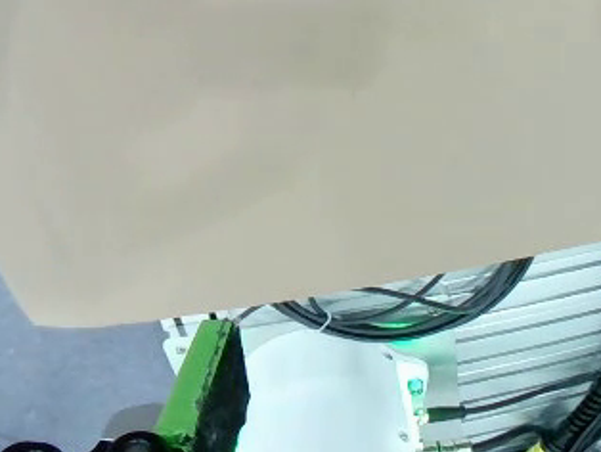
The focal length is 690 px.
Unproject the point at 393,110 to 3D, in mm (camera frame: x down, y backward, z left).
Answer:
(-52, -304, -41)

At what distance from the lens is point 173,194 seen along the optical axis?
0.327 m

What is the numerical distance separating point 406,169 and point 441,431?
350 millimetres

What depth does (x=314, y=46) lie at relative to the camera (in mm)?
285

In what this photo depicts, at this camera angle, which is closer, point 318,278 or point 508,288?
point 318,278

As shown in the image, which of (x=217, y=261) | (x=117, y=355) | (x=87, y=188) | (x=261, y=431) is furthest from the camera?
(x=117, y=355)

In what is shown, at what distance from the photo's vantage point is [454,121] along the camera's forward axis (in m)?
0.308

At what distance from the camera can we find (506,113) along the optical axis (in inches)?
12.08

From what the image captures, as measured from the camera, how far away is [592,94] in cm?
30.2

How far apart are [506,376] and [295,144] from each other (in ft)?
1.362

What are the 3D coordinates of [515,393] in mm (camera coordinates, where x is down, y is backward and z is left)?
(169, -647, -206)

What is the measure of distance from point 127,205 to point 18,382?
1.624m

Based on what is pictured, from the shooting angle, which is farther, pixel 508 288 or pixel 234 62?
pixel 508 288

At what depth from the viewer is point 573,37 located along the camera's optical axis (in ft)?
0.932

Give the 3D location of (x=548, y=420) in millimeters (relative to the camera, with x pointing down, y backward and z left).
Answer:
(210, -678, -252)

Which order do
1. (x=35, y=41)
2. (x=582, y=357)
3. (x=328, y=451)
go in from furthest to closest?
(x=582, y=357)
(x=328, y=451)
(x=35, y=41)

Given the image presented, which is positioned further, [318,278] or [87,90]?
[318,278]

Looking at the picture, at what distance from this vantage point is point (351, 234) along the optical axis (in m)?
0.345

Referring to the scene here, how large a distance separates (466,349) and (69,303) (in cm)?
36.9

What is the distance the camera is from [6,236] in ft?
1.114

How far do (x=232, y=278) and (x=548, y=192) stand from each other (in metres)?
0.168

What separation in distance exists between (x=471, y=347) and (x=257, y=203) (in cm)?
34.4

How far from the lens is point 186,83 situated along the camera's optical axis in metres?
0.294
